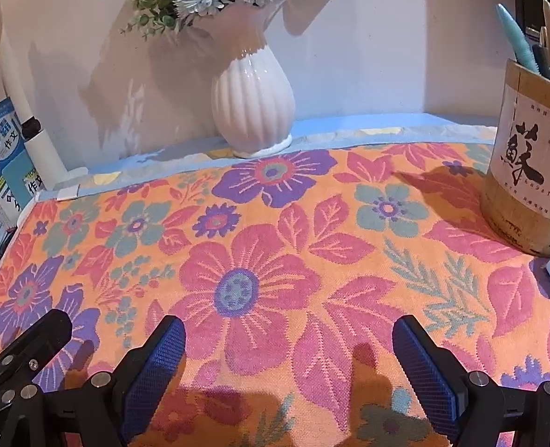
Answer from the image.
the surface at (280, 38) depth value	320 mm
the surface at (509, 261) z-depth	146 mm
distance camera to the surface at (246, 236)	210 mm
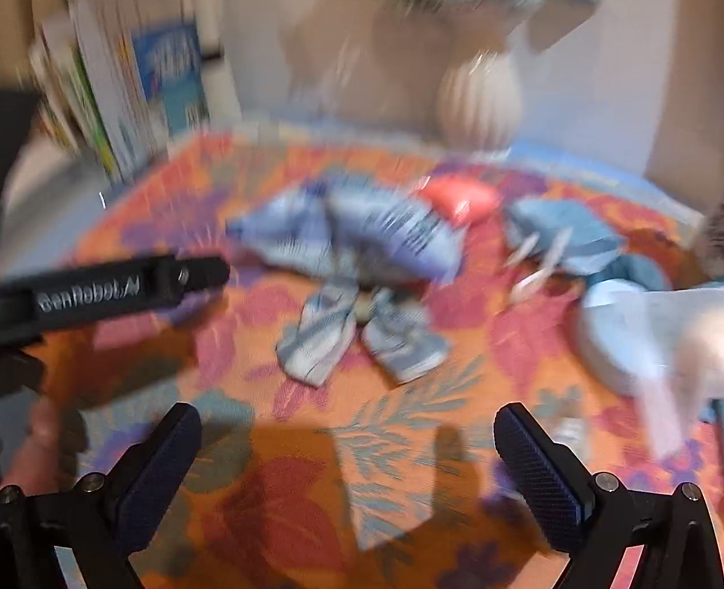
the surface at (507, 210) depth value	235 mm
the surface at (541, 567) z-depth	93 mm
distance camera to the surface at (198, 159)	363 mm
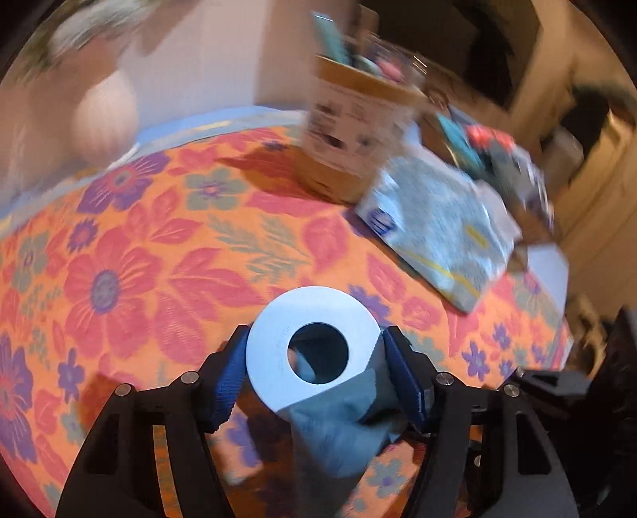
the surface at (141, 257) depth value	147 mm
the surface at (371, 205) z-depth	189 mm
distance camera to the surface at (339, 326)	116 mm
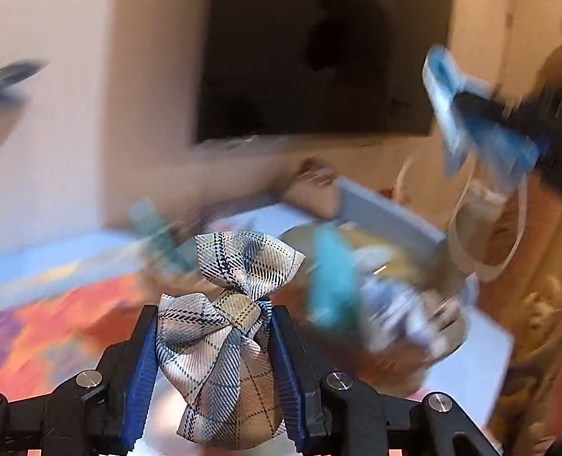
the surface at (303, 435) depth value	67 mm
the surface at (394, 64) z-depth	706 mm
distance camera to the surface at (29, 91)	305 mm
